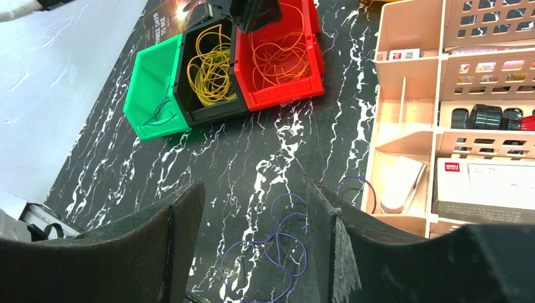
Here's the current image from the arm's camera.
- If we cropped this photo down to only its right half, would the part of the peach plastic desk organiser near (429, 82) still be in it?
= yes
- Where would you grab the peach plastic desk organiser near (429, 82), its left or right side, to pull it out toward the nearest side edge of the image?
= right
